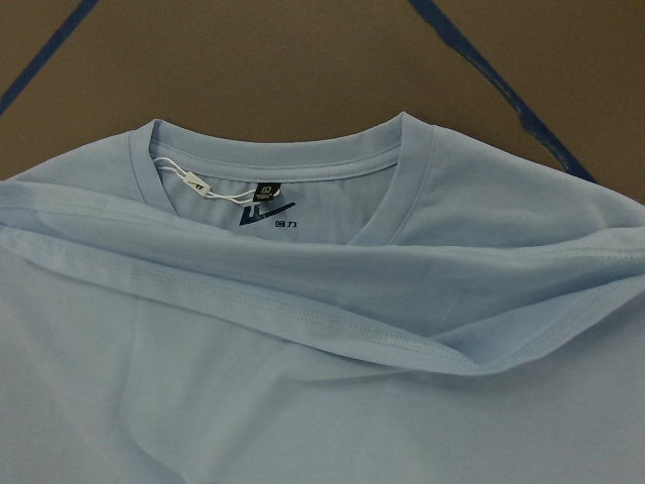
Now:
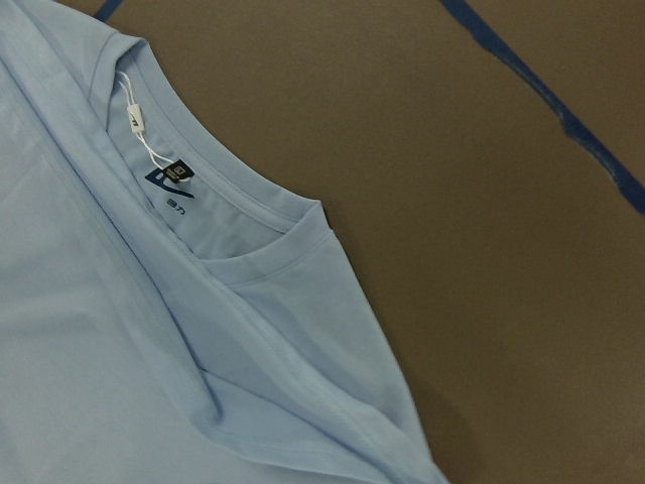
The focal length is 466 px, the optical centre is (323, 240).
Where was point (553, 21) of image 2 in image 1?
[504, 21]
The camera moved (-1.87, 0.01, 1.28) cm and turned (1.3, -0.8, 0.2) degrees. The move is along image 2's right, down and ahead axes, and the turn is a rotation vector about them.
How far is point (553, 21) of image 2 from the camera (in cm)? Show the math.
Match in image 1: (504, 21)
Lens distortion: small
With the camera's turn undone = (504, 21) rotated by (-1.3, 0.8, -0.2) degrees = (509, 32)
Shift in x = 509 − 553 = -44 px
Pixels from centre = 509 − 323 = 186 px
Depth = (focal length × move right − pixels from centre × move ahead) / shift = (466 × (-1.87) − 186 × 1.28) / (-44) = (-871.42 − 238.08) / (-44) = -1109.5 / (-44) = 25.2 cm
